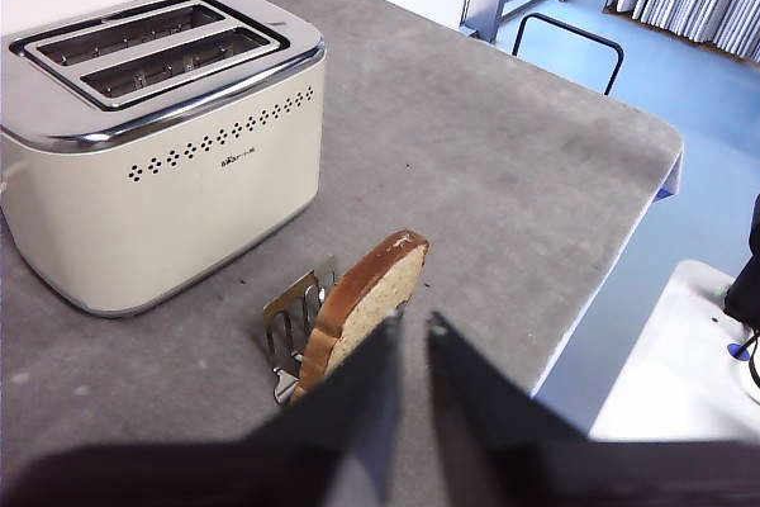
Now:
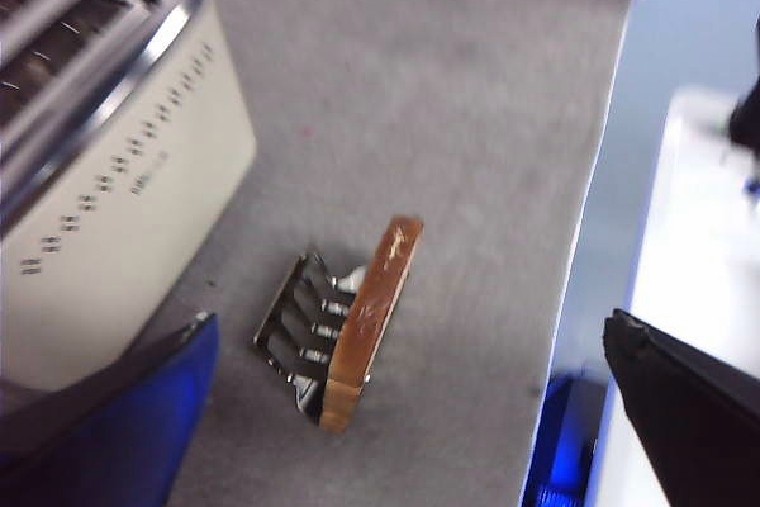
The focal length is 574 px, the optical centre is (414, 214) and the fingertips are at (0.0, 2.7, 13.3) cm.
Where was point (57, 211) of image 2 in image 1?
[169, 143]
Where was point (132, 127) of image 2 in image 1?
[239, 113]
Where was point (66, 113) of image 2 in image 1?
[197, 89]
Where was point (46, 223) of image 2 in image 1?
[158, 147]
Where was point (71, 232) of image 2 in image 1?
[170, 164]
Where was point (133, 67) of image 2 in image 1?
[256, 75]
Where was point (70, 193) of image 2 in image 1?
[181, 135]
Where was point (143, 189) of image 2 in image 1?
[230, 166]
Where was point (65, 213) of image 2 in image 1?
[172, 148]
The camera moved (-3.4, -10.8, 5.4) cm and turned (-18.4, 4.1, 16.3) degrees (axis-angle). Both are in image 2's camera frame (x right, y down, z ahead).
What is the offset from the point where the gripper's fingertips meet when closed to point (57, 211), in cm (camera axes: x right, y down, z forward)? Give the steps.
Same point in image 1: (169, 143)
Lens distortion: small
Corrected for the turn = (169, 143) rotated by (18.4, -4.1, -16.3) degrees = (58, 28)
Parallax in y = 28 - 211 = -183 px
Pixels from centre = 28 - 214 = -186 px
Depth = (focal length × move down - pixels from centre × move ahead) / parallax = (574 × (-10.8) - (-186) × 5.4) / (-183) = (-6199.2 - (-1004.4)) / (-183) = -5194.8 / (-183) = 28.4 cm
Right of the camera ≈ -17.5 cm
Down from the camera ≈ -0.2 cm
Offset = (right, down, depth) - fingertips = (-17.5, -0.2, 28.4) - (0.0, 2.7, 13.3) = (-17.5, -2.9, 15.1) cm
Between the fingers? no
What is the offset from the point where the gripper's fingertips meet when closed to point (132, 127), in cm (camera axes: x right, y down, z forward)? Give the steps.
Same point in image 1: (239, 113)
Lens distortion: small
Corrected for the turn = (239, 113) rotated by (18.4, -4.1, -16.3) degrees = (120, -29)
Parallax in y = -29 - 127 = -156 px
Pixels from centre = -29 - 214 = -243 px
Depth = (focal length × move down - pixels from centre × move ahead) / parallax = (574 × (-10.8) - (-243) × 5.4) / (-156) = (-6199.2 - (-1312.2)) / (-156) = -4887 / (-156) = 31.3 cm
Right of the camera = (x - centre x) × depth / focal length = (132 - 414) × 31.3 / 574 = -15.4 cm
Down from the camera = (y - centre y) × depth / focal length = (127 - 214) × 31.3 / 574 = -4.7 cm
Offset = (right, down, depth) - fingertips = (-15.4, -4.7, 31.3) - (0.0, 2.7, 13.3) = (-15.4, -7.4, 18.0) cm
Between the fingers? no
